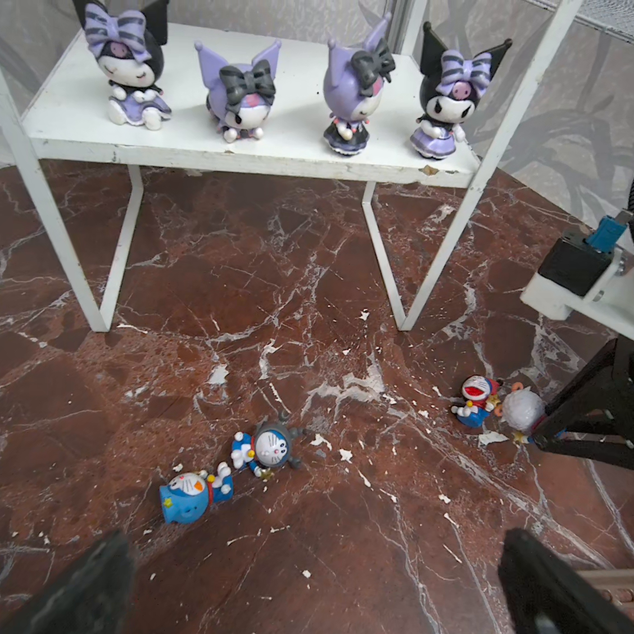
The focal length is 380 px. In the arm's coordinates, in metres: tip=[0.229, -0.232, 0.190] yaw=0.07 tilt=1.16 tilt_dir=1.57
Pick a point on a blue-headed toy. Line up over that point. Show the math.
Blue-headed toy: at (192, 490)
Spot straight below the gripper: (268, 624)
Error right in the picture: about -0.056 m
Error up in the picture: about 0.064 m
Picture right, in the arm's axes = (cos(yaw), sin(yaw)) = (cos(0.07), sin(0.07)) = (0.998, 0.070)
Picture up, in the arm's axes = (-sin(yaw), cos(yaw)) = (-0.070, 0.998)
Move = error right * picture right + error up * picture up = -0.056 * (0.998, 0.070) + 0.064 * (-0.070, 0.998) = (-0.060, 0.060) m
Target = tip + move = (0.229, -0.232) + (-0.060, 0.060) = (0.169, -0.172) m
Distance to move = sqrt((-0.060)^2 + 0.060^2) = 0.085 m
Lined up to begin with (within 0.02 m)? 0.085 >= 0.02, so no
